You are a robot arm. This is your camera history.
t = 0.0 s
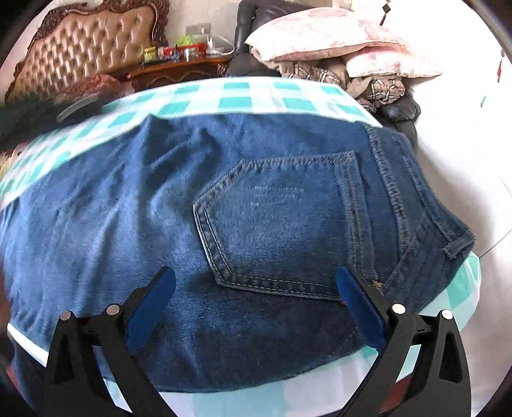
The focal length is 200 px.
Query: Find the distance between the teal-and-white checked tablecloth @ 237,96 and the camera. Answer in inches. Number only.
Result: 13
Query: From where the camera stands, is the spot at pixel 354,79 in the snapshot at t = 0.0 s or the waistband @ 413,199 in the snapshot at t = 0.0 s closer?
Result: waistband @ 413,199 in the snapshot at t = 0.0 s
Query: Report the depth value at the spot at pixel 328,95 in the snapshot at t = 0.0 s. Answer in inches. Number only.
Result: 15
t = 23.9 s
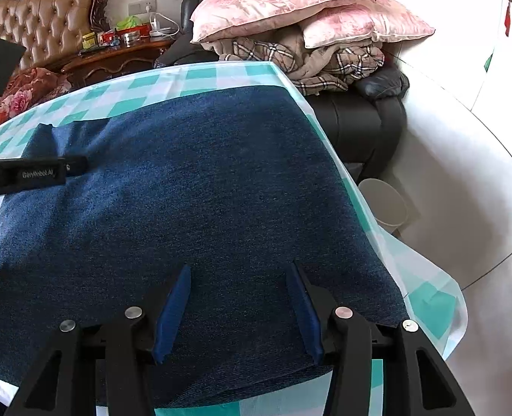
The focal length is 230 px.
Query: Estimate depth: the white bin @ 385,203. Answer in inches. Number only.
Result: 33
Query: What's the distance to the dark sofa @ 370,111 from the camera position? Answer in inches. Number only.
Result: 28
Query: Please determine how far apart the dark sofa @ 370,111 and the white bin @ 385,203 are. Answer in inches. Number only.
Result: 14
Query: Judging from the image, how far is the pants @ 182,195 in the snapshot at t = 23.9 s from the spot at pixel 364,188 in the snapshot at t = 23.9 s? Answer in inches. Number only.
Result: 34
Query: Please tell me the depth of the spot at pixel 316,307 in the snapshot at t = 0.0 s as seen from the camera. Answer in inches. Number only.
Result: 4
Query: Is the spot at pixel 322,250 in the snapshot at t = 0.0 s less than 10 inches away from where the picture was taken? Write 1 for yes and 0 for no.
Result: 1
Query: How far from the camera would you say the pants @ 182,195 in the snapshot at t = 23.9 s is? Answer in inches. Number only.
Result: 6
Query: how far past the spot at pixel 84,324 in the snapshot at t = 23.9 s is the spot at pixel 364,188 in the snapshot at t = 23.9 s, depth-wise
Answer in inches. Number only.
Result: 30
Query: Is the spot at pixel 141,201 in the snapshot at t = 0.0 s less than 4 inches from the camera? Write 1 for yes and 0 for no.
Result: 0
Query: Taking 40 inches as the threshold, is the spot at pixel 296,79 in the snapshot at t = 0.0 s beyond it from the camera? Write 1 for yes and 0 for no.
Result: 0
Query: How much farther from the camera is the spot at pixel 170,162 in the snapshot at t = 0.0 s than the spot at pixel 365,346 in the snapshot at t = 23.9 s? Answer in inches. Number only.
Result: 5
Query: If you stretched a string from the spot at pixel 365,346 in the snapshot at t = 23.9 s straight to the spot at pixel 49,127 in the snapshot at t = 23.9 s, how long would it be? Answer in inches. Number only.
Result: 14
